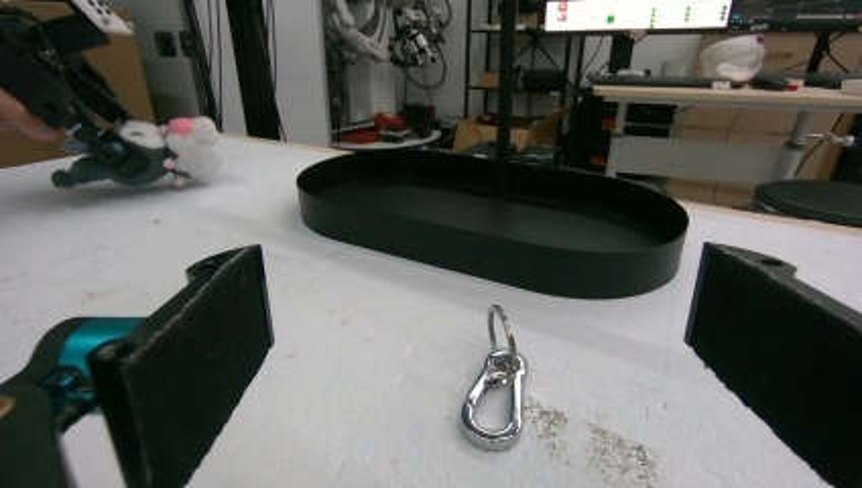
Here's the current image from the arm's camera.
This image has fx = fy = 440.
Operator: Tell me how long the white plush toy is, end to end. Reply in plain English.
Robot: around 2 inches
